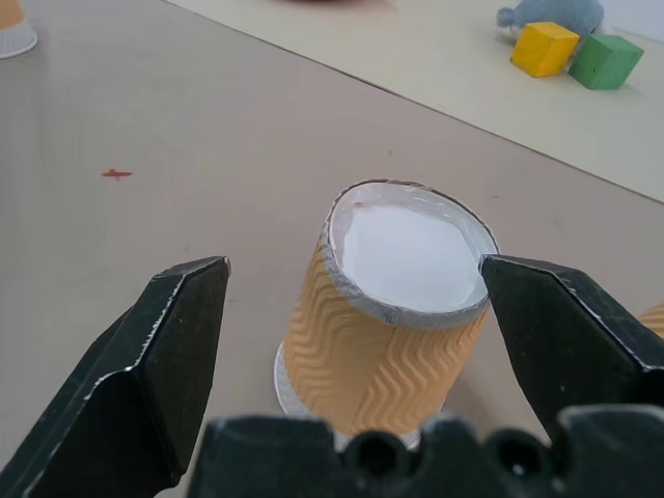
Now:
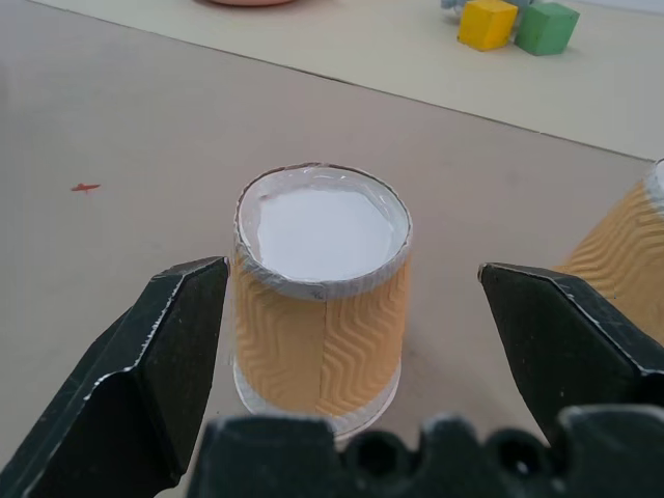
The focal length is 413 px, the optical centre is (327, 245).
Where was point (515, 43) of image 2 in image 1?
[569, 72]
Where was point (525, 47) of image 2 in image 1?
[580, 78]
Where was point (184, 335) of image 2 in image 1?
on the gripper
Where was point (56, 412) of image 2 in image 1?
on the gripper
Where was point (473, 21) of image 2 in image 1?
[531, 45]
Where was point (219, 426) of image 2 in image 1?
on the gripper
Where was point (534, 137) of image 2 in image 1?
[587, 178]
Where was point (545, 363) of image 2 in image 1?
on the gripper
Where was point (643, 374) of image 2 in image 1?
on the gripper
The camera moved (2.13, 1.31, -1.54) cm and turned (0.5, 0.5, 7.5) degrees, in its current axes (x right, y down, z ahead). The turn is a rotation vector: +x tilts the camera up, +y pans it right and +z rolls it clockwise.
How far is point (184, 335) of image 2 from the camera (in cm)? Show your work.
Match in image 1: it moves with the camera, so can't triangulate
Estimated depth ≈ 7.0 cm
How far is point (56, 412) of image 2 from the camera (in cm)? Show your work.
Match in image 1: it moves with the camera, so can't triangulate
Estimated depth ≈ 5.3 cm
